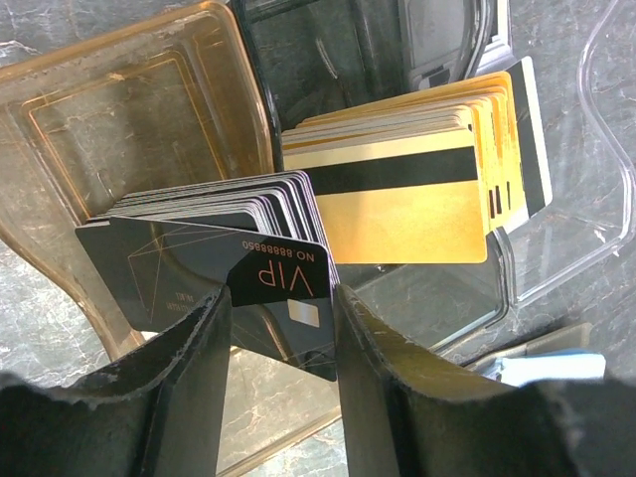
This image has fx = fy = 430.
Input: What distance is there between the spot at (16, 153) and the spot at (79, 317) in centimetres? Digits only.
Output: 7.5
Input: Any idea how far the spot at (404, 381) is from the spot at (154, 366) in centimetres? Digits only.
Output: 4.5
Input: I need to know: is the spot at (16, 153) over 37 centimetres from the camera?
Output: No.
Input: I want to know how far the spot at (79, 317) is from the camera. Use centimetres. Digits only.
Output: 18.5
